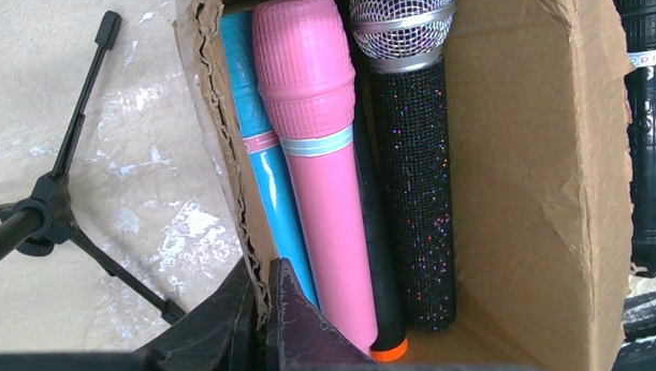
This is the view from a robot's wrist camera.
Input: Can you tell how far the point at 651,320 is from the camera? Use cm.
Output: 40.6 cm
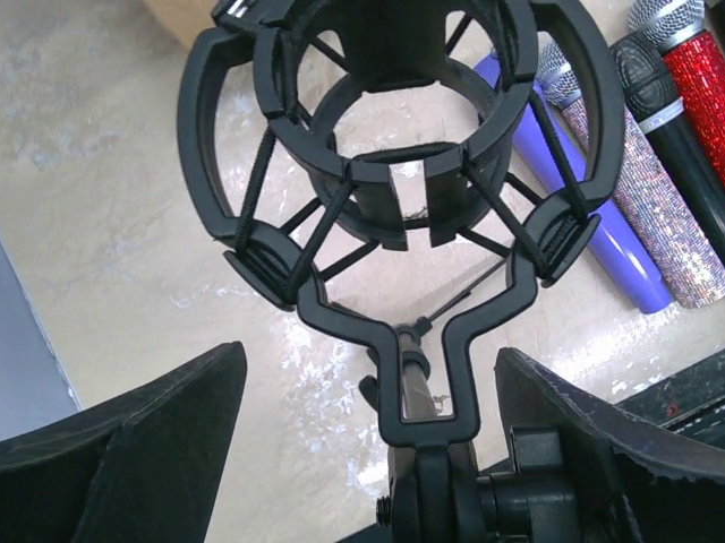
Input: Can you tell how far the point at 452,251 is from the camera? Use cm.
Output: 39.2 cm
